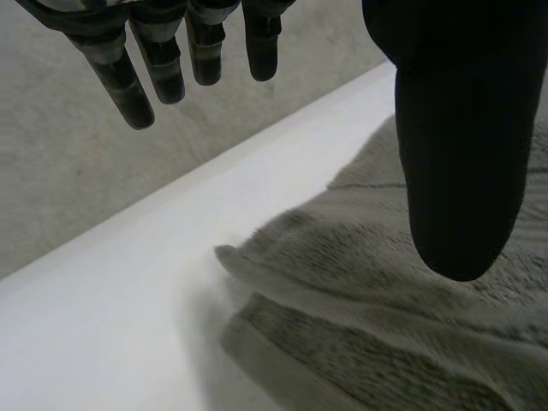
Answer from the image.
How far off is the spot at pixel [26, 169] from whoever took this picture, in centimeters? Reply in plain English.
The spot at pixel [26, 169] lies at roughly 57.5 cm from the camera.
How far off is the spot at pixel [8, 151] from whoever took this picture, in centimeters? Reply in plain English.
The spot at pixel [8, 151] lies at roughly 56.0 cm from the camera.
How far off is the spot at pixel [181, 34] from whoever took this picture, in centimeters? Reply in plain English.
The spot at pixel [181, 34] lies at roughly 64.1 cm from the camera.
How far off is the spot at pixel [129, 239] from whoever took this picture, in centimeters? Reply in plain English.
The spot at pixel [129, 239] lies at roughly 50.9 cm from the camera.
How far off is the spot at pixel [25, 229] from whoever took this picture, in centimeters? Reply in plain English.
The spot at pixel [25, 229] lies at roughly 59.0 cm from the camera.
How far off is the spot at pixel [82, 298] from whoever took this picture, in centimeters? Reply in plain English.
The spot at pixel [82, 298] lies at roughly 40.6 cm from the camera.
